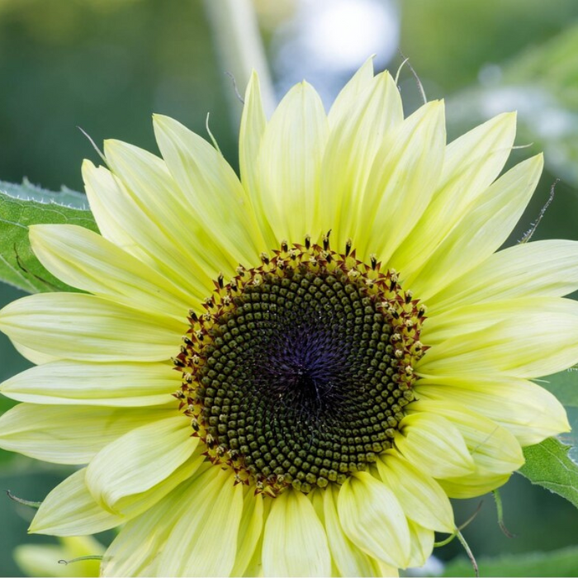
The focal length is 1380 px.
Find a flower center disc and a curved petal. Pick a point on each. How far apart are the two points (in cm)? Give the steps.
Flower center disc: at (300, 367), depth ~ 38.3 cm
Curved petal: at (355, 154), depth ~ 37.1 cm
Gap in the image plane ~ 6.0 cm
Depth gap = 38.3 - 37.1 = 1.2 cm
Total distance = sqrt(gap in the image plane**2 + depth gap**2) = sqrt(6.0**2 + 1.2**2) = 6.1 cm
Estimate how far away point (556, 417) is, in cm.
33.3
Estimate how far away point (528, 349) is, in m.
0.347
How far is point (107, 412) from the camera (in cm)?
37.7
